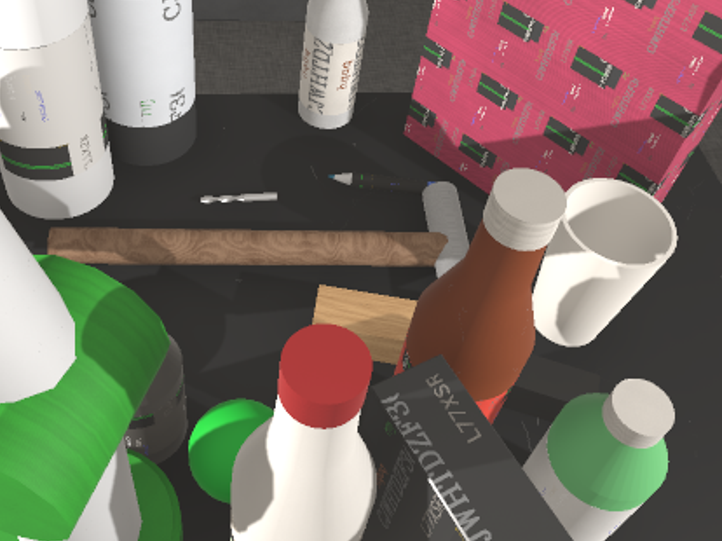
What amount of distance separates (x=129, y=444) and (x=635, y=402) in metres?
0.27

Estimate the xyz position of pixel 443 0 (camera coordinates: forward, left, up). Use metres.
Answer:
(0.561, -0.059, 0.191)

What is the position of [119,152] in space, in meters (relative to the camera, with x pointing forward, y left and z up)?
(0.605, 0.184, 0.090)

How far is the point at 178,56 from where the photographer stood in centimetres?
55.0

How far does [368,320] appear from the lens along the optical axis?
20.39 inches

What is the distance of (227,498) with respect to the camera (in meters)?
0.44

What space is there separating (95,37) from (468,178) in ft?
0.99

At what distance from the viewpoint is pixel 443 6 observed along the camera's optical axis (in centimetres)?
56.3

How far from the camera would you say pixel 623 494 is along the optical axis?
1.296 ft

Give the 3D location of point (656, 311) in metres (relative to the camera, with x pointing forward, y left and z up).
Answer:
(0.591, -0.216, -0.030)

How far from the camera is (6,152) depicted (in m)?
0.52

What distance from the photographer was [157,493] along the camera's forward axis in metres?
0.43

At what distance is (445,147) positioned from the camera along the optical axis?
25.36 inches

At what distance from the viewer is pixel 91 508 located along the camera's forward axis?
33.6 centimetres
